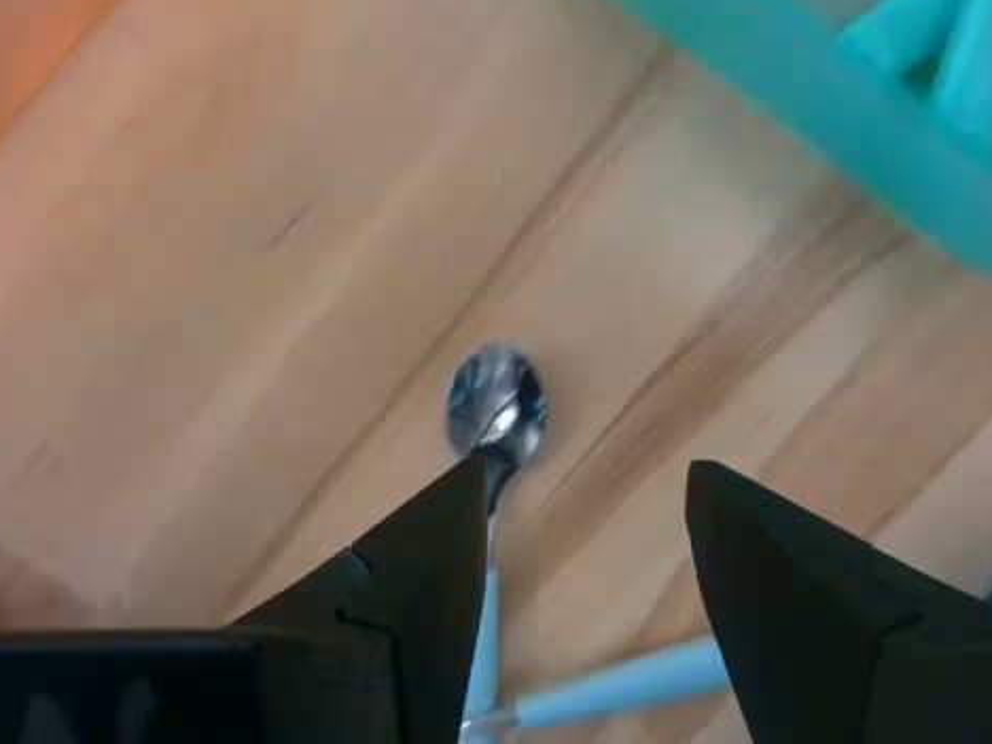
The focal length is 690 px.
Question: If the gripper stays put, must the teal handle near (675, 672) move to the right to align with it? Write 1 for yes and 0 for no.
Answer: 0

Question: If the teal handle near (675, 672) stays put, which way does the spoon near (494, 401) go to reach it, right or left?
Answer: right

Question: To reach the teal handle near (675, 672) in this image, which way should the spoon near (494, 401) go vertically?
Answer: down

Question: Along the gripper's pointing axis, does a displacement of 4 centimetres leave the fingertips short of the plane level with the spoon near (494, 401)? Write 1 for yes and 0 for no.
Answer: 1

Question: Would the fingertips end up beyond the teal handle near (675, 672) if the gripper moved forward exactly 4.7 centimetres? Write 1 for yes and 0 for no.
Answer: 0

